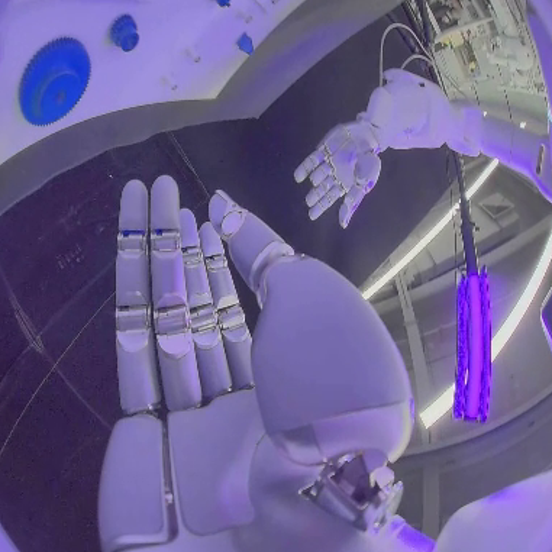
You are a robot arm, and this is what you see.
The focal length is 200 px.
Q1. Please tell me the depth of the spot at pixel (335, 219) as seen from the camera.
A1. 114.0 centimetres

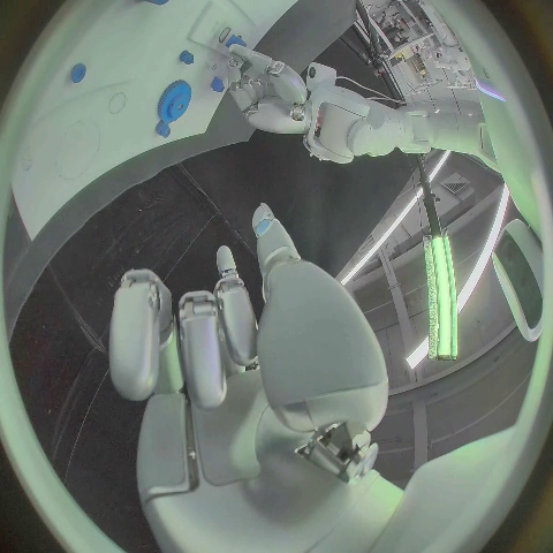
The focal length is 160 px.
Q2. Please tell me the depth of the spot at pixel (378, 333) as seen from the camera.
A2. 229.8 centimetres

